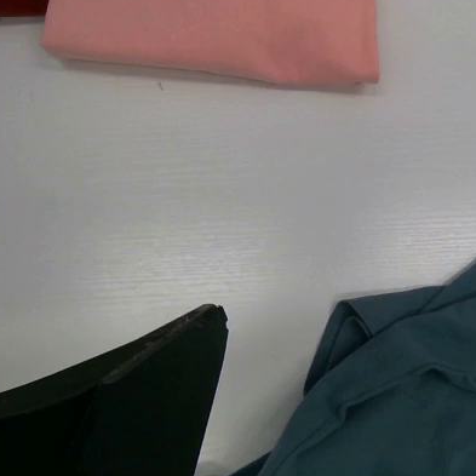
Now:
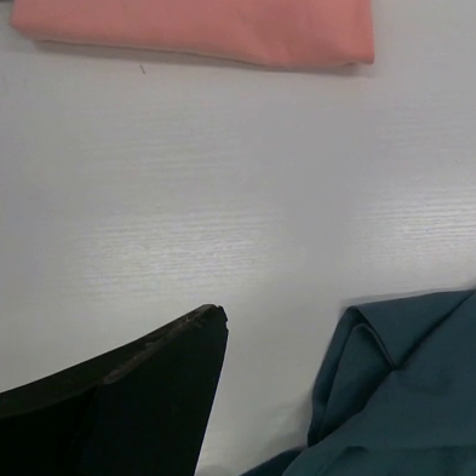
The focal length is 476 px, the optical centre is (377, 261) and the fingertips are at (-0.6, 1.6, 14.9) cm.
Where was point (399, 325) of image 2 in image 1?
[388, 317]
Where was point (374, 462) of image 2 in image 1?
[363, 448]
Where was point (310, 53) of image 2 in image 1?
[319, 73]
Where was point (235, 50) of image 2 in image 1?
[248, 69]
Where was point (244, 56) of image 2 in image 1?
[256, 75]
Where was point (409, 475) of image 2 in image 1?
[399, 464]
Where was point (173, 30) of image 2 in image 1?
[191, 50]
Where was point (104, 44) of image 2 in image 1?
[126, 62]
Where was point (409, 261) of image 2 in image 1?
[411, 270]
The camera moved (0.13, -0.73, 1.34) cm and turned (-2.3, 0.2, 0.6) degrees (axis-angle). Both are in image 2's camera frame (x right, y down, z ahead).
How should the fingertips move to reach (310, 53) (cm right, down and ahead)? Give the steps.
Same point in image 1: (319, 73)
Lens distortion: small
Without the rotation = (319, 73) rotated by (2.3, -0.2, -0.6) degrees = (314, 51)
Parallax in x = 314 − 310 = 4 px, too small to triangulate
Estimated depth ≈ 31.7 cm
Right of the camera = (x − centre x) × depth ÷ focal length = (310 − 377) × 31.7 ÷ 476 = -4.5 cm
Down from the camera = (y − centre y) × depth ÷ focal length = (53 − 261) × 31.7 ÷ 476 = -13.9 cm
From the fingertips = (right, down, depth) − fingertips = (-4.5, -13.9, 31.7) − (-0.6, 1.6, 14.9) = (-3.9, -15.5, 16.8) cm
Between the fingers? no
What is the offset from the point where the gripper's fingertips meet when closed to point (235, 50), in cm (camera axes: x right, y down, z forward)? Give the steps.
Same point in image 1: (248, 69)
Lens distortion: small
Without the rotation = (248, 69) rotated by (2.3, -0.2, -0.6) degrees = (242, 48)
Parallax in x = 242 − 235 = 7 px, too small to triangulate
Estimated depth ≈ 30.8 cm
Right of the camera ≈ -9.3 cm
Down from the camera ≈ -13.8 cm
From the fingertips = (right, down, depth) − fingertips = (-9.3, -13.8, 30.8) − (-0.6, 1.6, 14.9) = (-8.7, -15.4, 15.9) cm
Between the fingers? no
